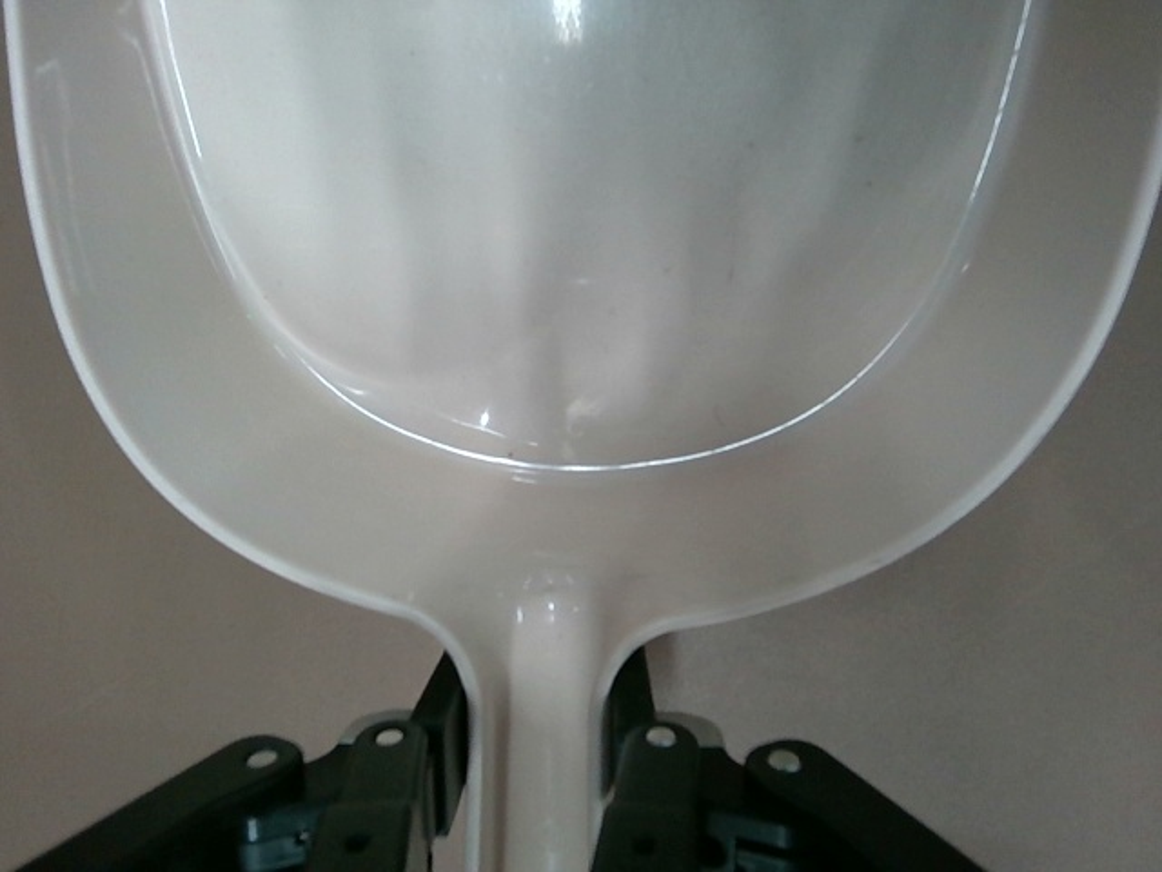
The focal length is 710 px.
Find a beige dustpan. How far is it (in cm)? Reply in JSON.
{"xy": [581, 273], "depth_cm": 17.7}
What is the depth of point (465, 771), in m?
0.142
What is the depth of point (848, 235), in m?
0.170
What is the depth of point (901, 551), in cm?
14.1
